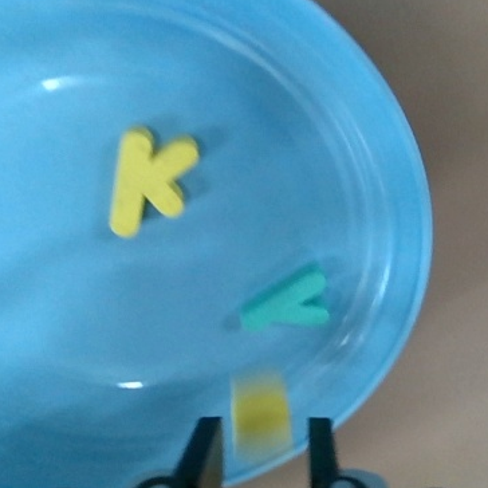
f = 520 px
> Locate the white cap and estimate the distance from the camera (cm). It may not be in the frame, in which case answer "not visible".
not visible
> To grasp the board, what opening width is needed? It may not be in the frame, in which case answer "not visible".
not visible
